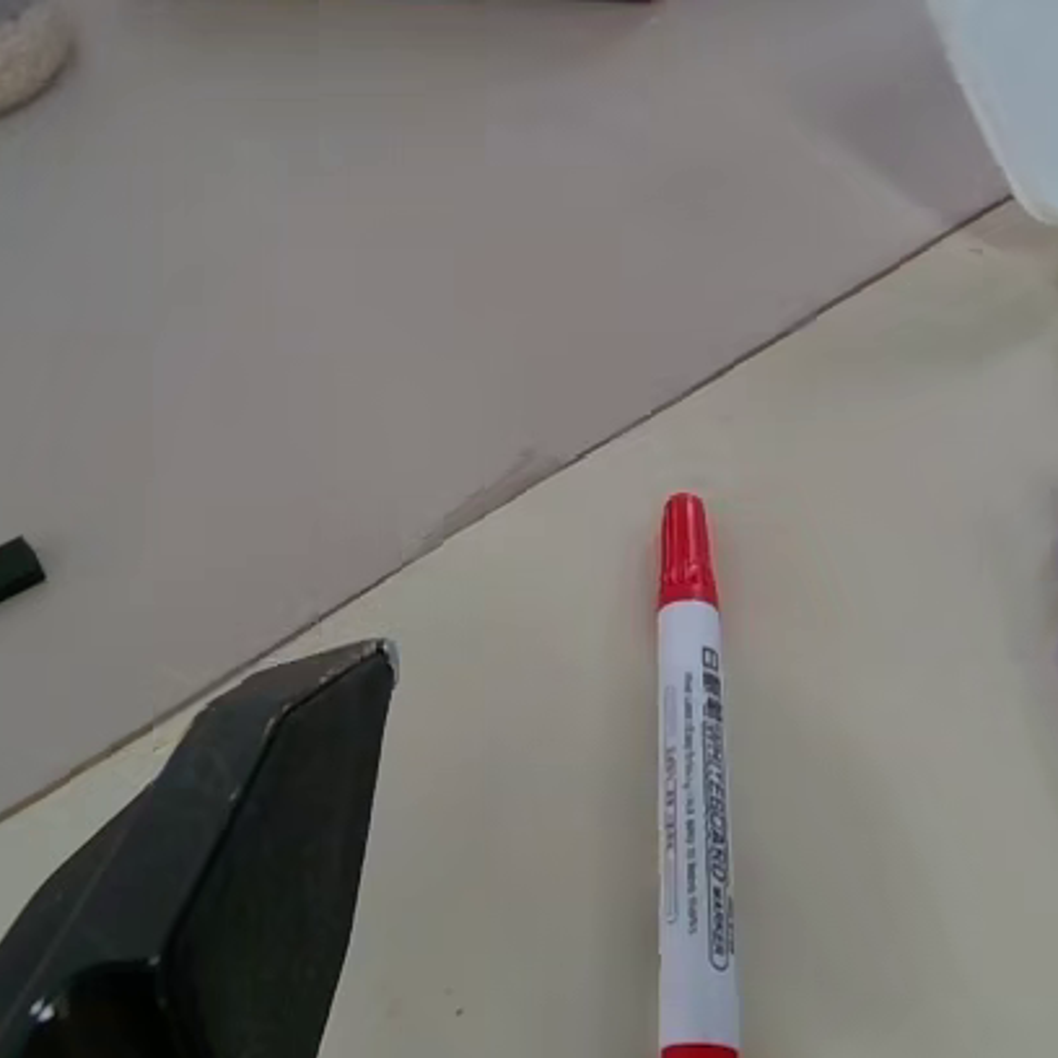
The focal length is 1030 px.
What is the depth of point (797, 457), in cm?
25.5
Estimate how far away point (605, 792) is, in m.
0.206
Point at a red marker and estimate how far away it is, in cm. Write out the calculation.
Pixel: (693, 792)
Edge pixels: (660, 797), (728, 797)
Size in pixels = 728 − 660 = 68 px
Real size ≈ 1.3 cm
Depth = focal length × real size ÷ size in pixels = 1030 × 1.3 ÷ 68 = 19.7 cm
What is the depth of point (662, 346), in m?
0.281
